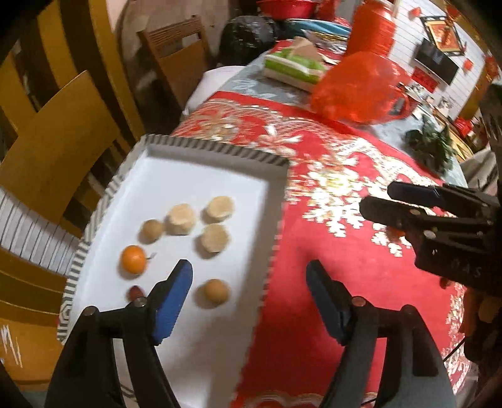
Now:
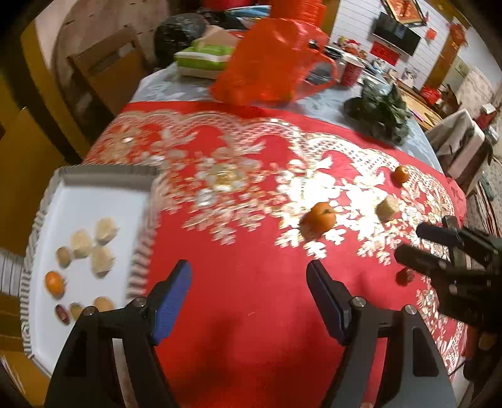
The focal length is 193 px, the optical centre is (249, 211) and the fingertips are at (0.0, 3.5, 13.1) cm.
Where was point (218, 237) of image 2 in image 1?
[333, 230]
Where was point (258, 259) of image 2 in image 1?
[361, 252]
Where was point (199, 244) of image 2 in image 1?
[319, 234]
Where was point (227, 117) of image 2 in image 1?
[324, 128]
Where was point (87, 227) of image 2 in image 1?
[189, 203]
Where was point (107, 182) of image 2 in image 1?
[215, 161]
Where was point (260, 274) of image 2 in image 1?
[363, 264]
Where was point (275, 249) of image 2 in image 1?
[371, 245]
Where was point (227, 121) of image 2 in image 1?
[325, 132]
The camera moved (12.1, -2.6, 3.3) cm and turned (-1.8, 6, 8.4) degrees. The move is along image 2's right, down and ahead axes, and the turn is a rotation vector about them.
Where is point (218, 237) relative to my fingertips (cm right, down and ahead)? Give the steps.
Same point in image 1: (333, 230)
Lens distortion: too large to triangulate
Depth: about 21.1 cm
Right of the camera = (x - centre x) * depth / focal length = (218 - 249) * 21.1 / 193 = -3.4 cm
Down from the camera = (y - centre y) * depth / focal length = (237 - 211) * 21.1 / 193 = 2.8 cm
Offset = (right, down, depth) - fingertips = (-3.4, 2.8, 21.1) - (0.0, 3.5, 13.1) = (-3.4, -0.7, 8.0) cm
Between the fingers? no
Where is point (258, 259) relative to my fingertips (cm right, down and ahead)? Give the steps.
Same point in image 1: (361, 252)
Lens distortion: too large to triangulate
Depth: about 20.3 cm
Right of the camera: about 0.9 cm
Down from the camera: about 5.2 cm
Offset = (right, down, depth) - fingertips = (0.9, 5.2, 20.3) - (0.0, 3.5, 13.1) = (0.9, 1.7, 7.2) cm
Between the fingers? no
